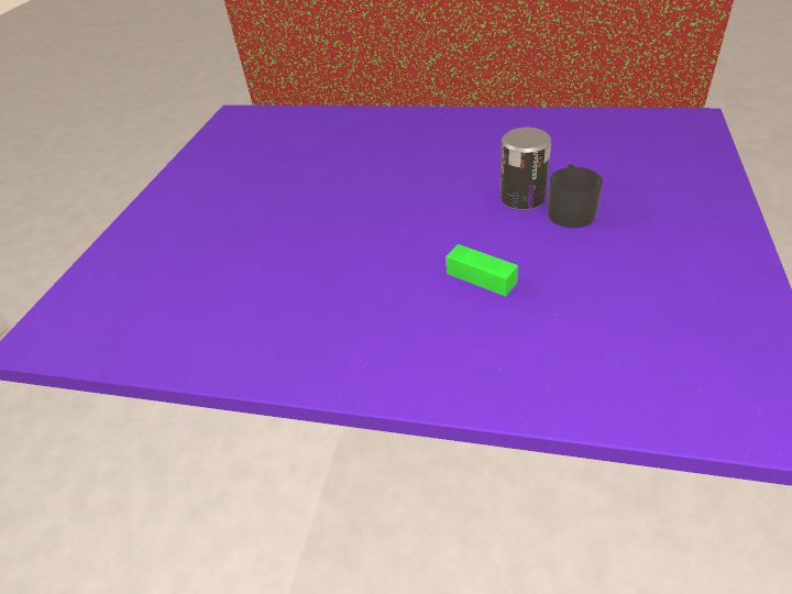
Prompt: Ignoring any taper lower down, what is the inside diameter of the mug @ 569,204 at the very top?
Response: Around 6.8cm

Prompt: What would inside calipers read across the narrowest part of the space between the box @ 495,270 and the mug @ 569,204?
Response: Around 14.9cm

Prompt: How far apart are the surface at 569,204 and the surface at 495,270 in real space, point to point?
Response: Around 17.6cm

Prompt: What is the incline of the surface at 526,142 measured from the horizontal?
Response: Around 0 deg

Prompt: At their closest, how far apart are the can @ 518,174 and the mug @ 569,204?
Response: Around 1.1cm

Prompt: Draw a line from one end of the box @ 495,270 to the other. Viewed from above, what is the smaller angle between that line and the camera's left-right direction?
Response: Around 36 deg

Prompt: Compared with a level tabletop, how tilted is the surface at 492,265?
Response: Around 1 deg

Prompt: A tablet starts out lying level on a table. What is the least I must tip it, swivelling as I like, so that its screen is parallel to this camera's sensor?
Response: Around 47 deg

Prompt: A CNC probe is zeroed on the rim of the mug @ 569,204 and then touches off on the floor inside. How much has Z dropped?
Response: Around 5.8cm

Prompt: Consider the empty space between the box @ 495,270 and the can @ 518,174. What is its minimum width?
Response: Around 15.2cm

